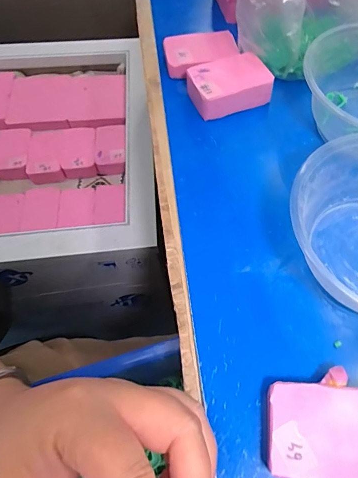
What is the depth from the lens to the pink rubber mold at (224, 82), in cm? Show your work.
Edge pixels: (189, 97), (271, 74)
Actual size parallel to the image plane: about 8.1 cm
Apparent size = sqrt((271 - 189)^2 + (97 - 74)^2) = 85 px
Focal length: about 380 px
Depth = focal length * actual size / apparent size = 380 * 8.1 / 85 = 36.2 cm
